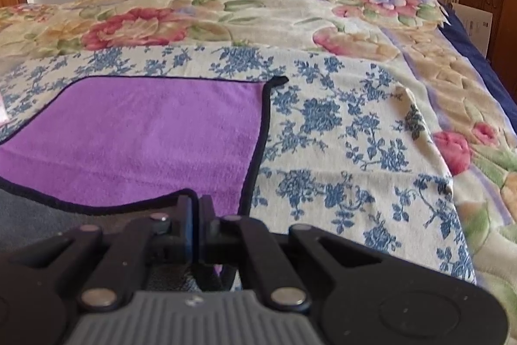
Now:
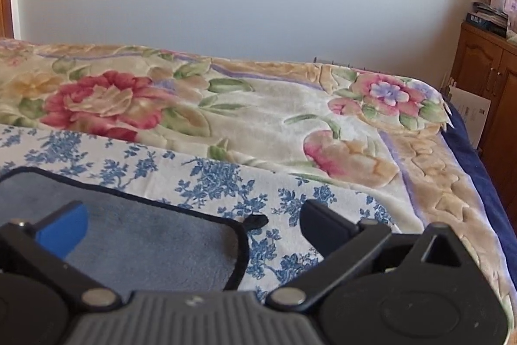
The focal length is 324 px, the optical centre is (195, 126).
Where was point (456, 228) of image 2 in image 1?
[457, 93]
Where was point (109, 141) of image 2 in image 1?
[147, 47]
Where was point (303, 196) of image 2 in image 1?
[316, 65]
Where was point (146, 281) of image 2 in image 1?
[196, 120]
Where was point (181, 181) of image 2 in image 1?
[213, 64]
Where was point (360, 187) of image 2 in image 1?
[365, 60]
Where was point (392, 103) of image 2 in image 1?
[391, 7]
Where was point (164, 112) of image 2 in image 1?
[189, 29]
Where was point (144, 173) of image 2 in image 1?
[181, 63]
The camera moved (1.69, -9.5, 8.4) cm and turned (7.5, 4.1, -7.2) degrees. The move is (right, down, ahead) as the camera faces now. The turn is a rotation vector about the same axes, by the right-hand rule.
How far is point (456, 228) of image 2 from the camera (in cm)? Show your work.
Match in image 1: (457, 93)
Lens distortion: too large to triangulate
Estimated depth ≈ 32.4 cm
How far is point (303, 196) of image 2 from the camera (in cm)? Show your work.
Match in image 1: (316, 65)
Lens distortion: too large to triangulate
Estimated depth ≈ 37.3 cm
